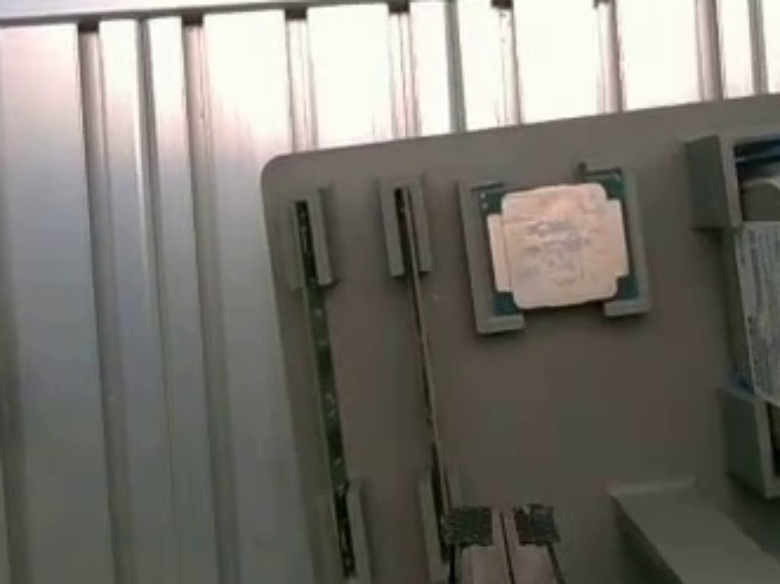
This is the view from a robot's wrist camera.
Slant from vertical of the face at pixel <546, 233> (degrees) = 89
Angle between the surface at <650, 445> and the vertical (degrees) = 88
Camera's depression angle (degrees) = 87
